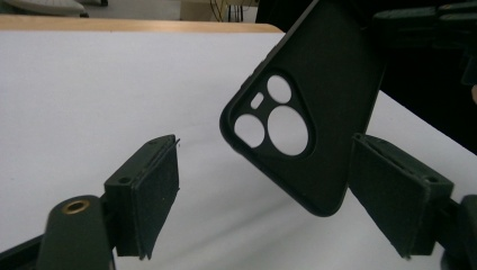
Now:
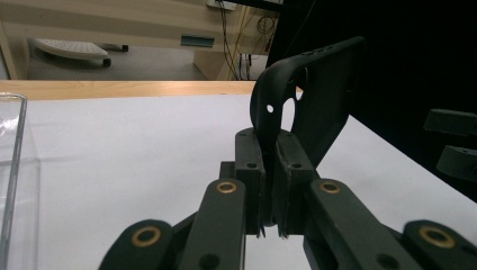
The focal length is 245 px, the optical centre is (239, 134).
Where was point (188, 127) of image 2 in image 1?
[141, 64]
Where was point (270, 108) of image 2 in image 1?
moved
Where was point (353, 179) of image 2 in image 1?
hidden
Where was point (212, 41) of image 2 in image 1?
out of view
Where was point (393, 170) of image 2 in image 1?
hidden
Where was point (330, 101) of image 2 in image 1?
moved
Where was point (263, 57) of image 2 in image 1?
[253, 9]
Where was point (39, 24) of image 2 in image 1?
out of view
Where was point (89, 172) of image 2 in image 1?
[8, 106]
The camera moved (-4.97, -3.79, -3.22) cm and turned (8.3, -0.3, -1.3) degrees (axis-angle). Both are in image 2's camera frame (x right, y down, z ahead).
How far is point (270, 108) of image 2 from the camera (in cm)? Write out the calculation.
In image 1: it moved, so can't triangulate
Depth ≈ 9.2 cm
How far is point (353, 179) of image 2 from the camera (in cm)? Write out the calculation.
In image 1: hidden, so can't triangulate
Depth ≈ 36.2 cm
